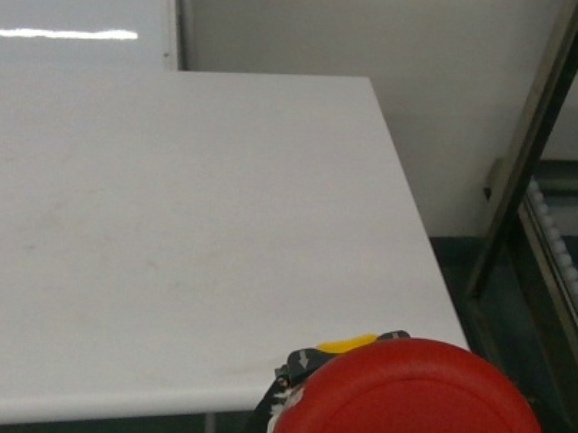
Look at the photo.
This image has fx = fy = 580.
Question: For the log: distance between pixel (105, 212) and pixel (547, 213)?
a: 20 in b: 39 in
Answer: b: 39 in

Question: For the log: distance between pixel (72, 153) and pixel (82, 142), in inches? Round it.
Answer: 1 in

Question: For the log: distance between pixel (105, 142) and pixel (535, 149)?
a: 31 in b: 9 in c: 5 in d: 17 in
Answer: a: 31 in

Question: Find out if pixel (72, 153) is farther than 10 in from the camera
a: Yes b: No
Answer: a: Yes

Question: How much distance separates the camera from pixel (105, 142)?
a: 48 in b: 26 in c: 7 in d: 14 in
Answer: b: 26 in

